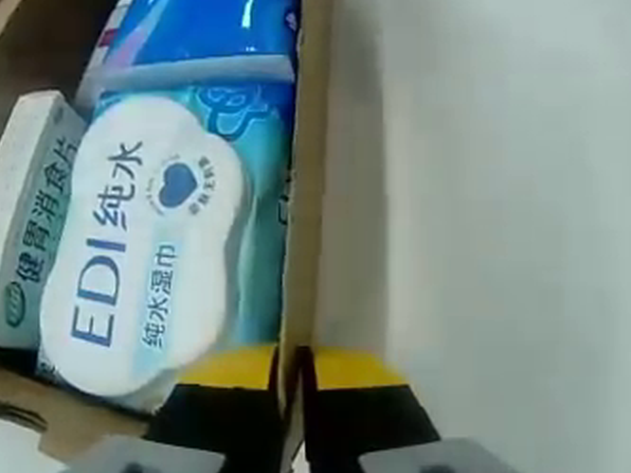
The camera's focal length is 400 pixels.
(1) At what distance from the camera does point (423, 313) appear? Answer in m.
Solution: 0.167
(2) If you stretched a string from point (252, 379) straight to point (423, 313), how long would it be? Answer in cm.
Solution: 9.5
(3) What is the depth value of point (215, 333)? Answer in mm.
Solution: 113
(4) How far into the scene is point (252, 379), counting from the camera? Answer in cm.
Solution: 9.4
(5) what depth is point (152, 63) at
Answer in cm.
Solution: 14.8
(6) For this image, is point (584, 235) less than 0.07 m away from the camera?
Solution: no
